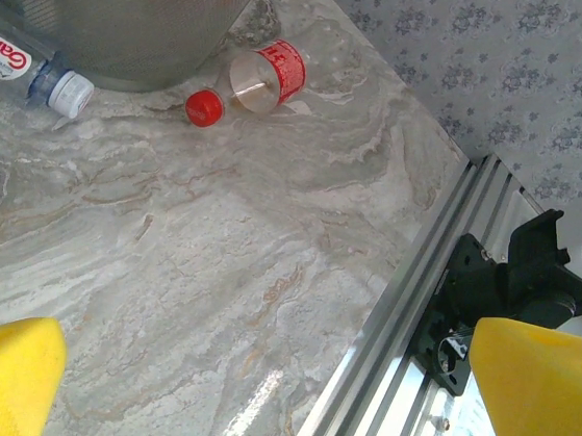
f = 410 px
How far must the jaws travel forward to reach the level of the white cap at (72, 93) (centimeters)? ~21.9 cm
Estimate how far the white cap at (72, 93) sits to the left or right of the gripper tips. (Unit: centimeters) Left: 13.8 cm
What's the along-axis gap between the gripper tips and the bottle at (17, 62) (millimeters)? ~207 mm
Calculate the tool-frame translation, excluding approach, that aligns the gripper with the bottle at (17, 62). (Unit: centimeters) Left: 16.6 cm, then up: 3.1 cm
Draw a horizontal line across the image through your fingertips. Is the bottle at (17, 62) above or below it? Above
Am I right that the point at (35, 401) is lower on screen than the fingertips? Yes
